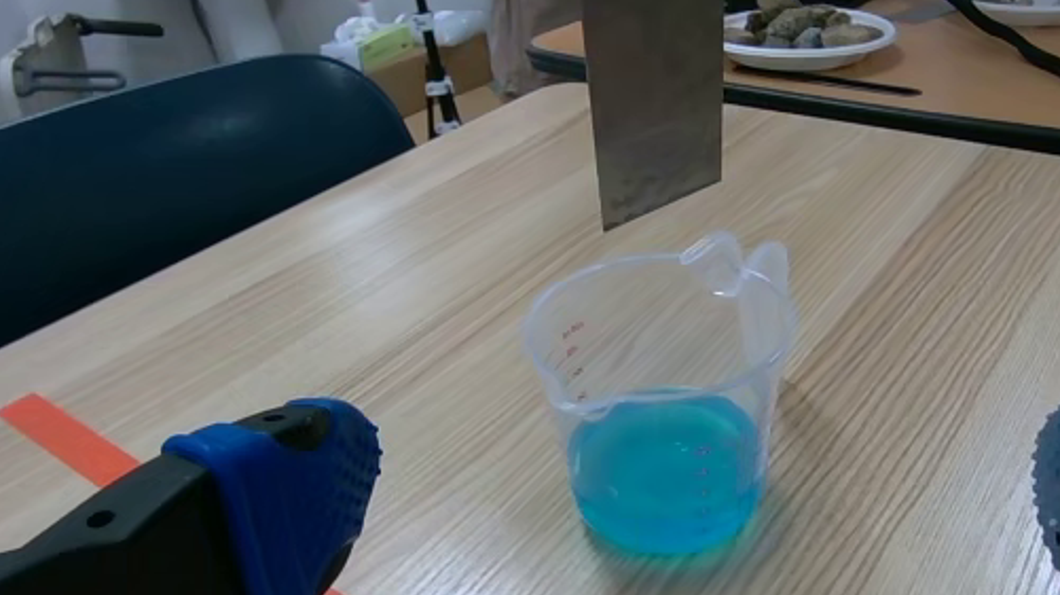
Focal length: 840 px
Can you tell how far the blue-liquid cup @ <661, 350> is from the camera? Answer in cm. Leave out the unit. 34.0
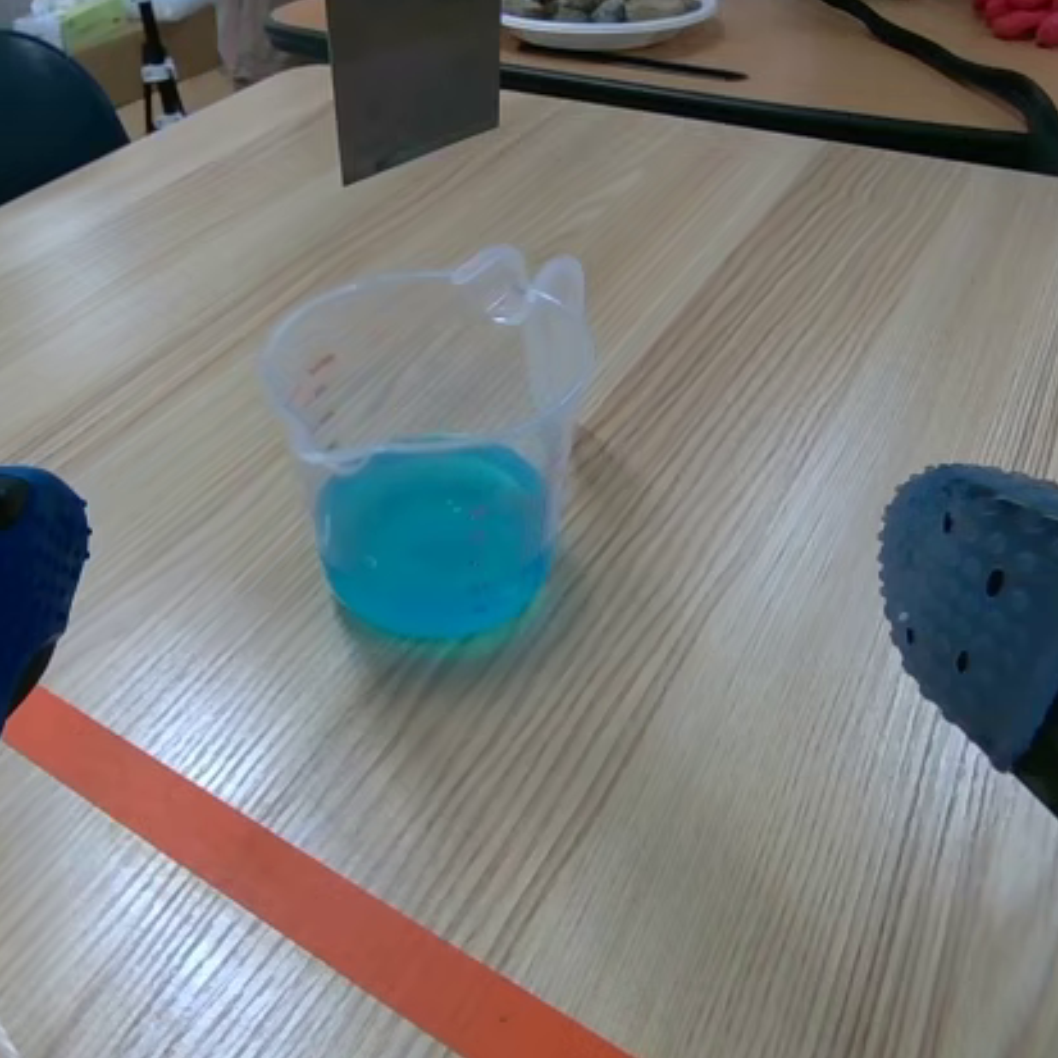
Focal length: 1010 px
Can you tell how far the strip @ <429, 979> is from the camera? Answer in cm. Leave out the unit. 23.2
